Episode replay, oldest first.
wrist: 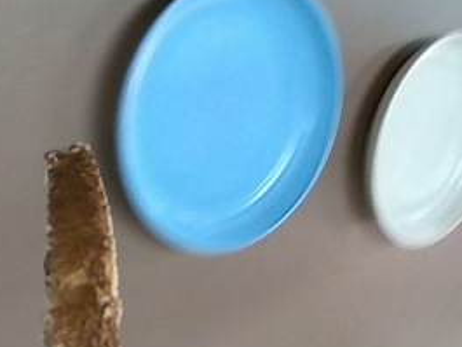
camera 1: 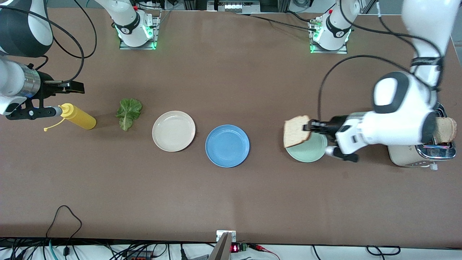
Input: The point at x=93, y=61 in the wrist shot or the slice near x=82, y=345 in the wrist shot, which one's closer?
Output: the slice near x=82, y=345 in the wrist shot
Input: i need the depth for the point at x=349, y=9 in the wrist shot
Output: 22.5 inches
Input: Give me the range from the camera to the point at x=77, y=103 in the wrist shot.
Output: 16.5 inches
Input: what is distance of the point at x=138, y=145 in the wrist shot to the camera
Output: 17.4 inches
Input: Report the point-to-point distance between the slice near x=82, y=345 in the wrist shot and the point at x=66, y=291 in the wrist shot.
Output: 0.4 inches
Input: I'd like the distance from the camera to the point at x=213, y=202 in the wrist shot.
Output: 19.9 inches
